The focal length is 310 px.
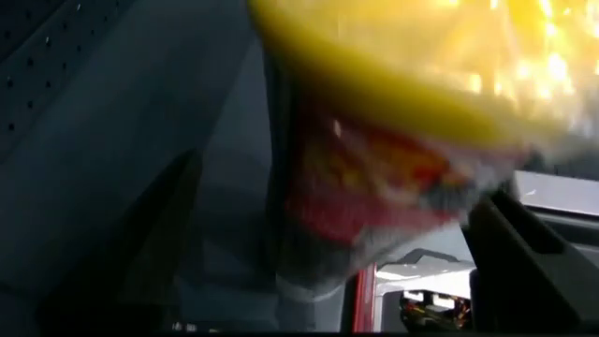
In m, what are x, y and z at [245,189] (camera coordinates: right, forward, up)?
(-0.043, 0.254, -0.012)

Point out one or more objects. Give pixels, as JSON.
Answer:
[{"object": "can", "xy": [375, 178]}]

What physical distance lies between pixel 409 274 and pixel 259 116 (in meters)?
0.838

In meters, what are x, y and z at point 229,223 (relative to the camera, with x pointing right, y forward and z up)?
(-0.053, 0.240, -0.038)

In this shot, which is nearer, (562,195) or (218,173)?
(218,173)

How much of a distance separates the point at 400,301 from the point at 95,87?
91.8 centimetres

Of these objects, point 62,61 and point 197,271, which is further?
point 62,61

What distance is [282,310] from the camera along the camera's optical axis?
0.697 ft

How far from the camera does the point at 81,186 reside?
243 mm

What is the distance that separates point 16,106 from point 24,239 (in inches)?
4.46

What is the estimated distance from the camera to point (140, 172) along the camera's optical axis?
0.253 meters

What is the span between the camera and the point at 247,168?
0.263m

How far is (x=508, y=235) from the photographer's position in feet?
0.292

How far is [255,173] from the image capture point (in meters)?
0.261

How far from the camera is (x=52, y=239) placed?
22.3cm

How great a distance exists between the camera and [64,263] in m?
0.216

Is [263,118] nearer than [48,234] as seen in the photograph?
No

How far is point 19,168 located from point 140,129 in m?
0.093
